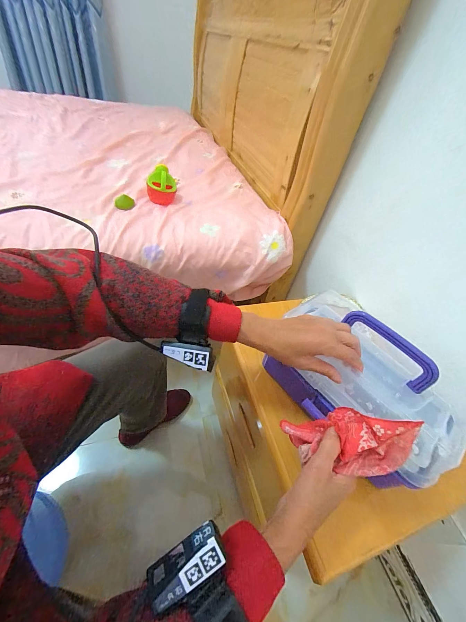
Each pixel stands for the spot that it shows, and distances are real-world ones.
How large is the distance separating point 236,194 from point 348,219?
1.173 feet

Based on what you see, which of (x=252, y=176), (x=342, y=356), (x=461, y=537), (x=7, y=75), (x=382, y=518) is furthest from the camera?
(x=7, y=75)

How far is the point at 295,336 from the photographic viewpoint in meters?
0.31

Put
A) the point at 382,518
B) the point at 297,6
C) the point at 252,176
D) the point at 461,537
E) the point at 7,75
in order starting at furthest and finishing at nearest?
the point at 7,75 → the point at 252,176 → the point at 297,6 → the point at 461,537 → the point at 382,518

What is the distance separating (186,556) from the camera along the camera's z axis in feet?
0.72

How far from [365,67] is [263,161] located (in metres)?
0.50

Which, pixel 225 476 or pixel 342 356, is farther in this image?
pixel 225 476

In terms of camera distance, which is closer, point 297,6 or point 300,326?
point 300,326

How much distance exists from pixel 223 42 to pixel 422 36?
41.36 inches

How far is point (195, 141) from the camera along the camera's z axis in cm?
117.2

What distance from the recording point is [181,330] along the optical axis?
325 millimetres

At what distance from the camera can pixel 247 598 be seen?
8.75 inches

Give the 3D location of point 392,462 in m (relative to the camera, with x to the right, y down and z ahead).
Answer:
(0.168, 0.159, 0.266)

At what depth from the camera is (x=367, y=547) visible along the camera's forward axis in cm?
31.3

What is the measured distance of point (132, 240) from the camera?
0.58m

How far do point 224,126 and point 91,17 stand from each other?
1106mm

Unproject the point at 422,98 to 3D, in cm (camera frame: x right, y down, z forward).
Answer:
(33.6, -37.6, 44.8)

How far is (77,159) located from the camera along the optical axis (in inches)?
32.43

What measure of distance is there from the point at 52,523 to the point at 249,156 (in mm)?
1277

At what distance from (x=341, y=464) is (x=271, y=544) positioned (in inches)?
4.26

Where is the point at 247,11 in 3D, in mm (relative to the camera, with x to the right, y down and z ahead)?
(49, -1019, 863)

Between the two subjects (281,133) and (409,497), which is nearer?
(409,497)

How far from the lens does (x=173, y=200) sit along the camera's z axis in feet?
2.40
